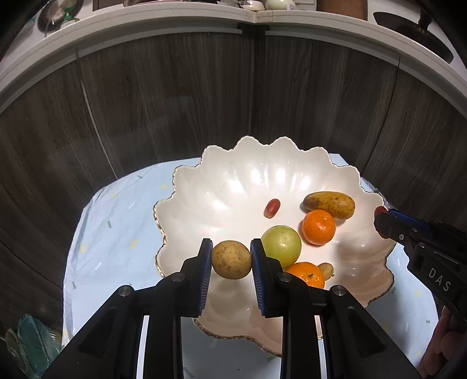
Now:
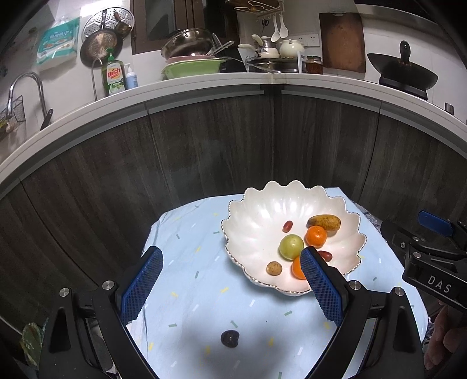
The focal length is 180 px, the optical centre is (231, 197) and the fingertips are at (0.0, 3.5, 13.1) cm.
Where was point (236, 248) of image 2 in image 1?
[180, 247]
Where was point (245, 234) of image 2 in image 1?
[201, 221]
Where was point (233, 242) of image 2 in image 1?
[176, 236]
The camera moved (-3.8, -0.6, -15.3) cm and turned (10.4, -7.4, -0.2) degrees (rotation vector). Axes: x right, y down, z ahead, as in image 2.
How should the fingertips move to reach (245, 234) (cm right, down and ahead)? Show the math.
Same point in image 1: (201, 221)
Lens distortion: small
Corrected for the turn = (201, 221) rotated by (-10.4, 7.4, 0.2) degrees = (224, 255)
Shift in x = 224 - 245 = -21 px
Pixels from centre = 224 - 231 = -7 px
Depth = (focal length * move right - pixels from centre * move ahead) / shift = (180 * (-3.8) - (-7) * (-15.3)) / (-21) = (-684 - 107.1) / (-21) = -791.1 / (-21) = 37.7 cm
Right of the camera ≈ 2.9 cm
Down from the camera ≈ 7.9 cm
Offset = (right, down, depth) - fingertips = (2.9, 7.9, 37.7) - (0.0, 3.5, 13.1) = (2.9, 4.4, 24.6) cm
Would closing now pinch that exact spot? no
